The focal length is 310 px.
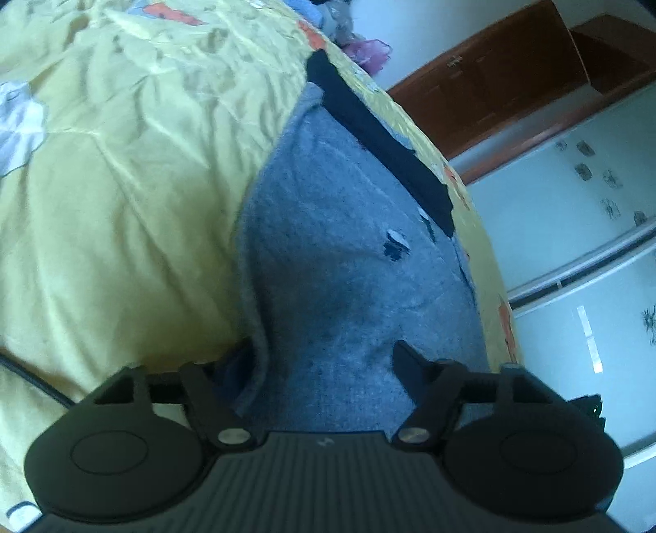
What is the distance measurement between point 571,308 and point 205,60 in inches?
50.05

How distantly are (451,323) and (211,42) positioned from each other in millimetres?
428

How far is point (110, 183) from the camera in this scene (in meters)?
0.124

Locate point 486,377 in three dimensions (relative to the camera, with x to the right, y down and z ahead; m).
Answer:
(0.052, 0.034, 0.084)

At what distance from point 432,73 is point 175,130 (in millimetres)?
2507

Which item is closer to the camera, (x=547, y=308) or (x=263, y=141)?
(x=263, y=141)

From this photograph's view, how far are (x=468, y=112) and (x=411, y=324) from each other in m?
2.641

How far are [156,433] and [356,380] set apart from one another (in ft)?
0.518

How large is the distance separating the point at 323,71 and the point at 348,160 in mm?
157

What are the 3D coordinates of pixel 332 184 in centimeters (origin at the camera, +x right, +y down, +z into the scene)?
(0.7, -8.3, 28.2)

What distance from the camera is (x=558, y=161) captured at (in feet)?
3.741

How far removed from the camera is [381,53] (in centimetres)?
168.1

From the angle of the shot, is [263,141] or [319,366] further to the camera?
[263,141]

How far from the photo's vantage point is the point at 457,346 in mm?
354

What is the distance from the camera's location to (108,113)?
13.1 cm

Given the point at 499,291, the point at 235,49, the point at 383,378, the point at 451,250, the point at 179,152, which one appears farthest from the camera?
the point at 499,291

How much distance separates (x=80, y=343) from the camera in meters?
0.092

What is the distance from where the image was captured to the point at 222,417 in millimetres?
66

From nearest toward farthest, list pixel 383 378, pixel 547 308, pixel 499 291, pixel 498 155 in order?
pixel 383 378 → pixel 499 291 → pixel 547 308 → pixel 498 155

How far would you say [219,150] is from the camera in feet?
0.630

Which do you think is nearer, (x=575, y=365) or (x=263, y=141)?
(x=263, y=141)

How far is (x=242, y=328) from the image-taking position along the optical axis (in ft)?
0.513

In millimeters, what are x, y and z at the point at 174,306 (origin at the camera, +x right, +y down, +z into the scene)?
(-71, 16, 131)
